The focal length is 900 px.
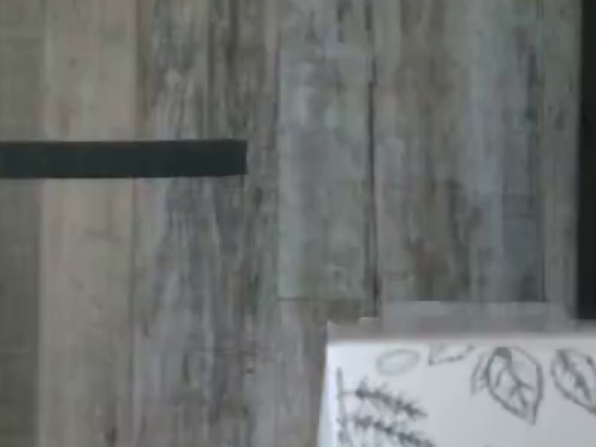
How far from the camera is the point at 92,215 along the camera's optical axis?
45.8 centimetres

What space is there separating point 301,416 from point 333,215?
102 millimetres

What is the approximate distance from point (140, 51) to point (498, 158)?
189 millimetres

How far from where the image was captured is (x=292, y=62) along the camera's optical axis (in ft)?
1.534

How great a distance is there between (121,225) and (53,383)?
0.280ft

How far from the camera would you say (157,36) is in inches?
18.46

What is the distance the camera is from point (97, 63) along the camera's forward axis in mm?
467

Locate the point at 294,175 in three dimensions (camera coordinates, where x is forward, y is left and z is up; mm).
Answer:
(461, 2, 24)

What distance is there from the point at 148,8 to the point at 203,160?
8.2cm

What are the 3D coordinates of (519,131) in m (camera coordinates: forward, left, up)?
(0.466, -0.113, 0.046)

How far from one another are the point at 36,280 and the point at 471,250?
21.9 centimetres

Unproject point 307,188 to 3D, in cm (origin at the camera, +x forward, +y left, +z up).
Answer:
(46.0, -0.5, 1.7)

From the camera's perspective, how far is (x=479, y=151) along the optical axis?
1.525 ft

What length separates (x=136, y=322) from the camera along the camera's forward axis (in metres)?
0.452

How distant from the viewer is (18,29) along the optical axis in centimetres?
46.9

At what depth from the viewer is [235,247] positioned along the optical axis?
0.457m

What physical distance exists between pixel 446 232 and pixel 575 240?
0.066 m

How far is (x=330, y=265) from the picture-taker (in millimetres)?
456
